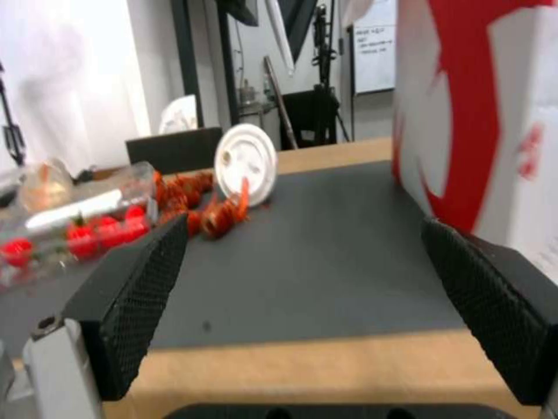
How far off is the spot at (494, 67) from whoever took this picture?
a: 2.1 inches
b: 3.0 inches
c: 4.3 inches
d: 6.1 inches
d
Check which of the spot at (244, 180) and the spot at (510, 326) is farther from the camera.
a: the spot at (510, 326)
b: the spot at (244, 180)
b
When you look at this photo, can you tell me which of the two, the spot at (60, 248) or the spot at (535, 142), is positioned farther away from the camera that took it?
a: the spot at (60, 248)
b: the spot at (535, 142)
a
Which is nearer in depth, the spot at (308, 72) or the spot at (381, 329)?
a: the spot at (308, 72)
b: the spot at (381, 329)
b
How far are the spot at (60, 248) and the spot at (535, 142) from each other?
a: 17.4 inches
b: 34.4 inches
a
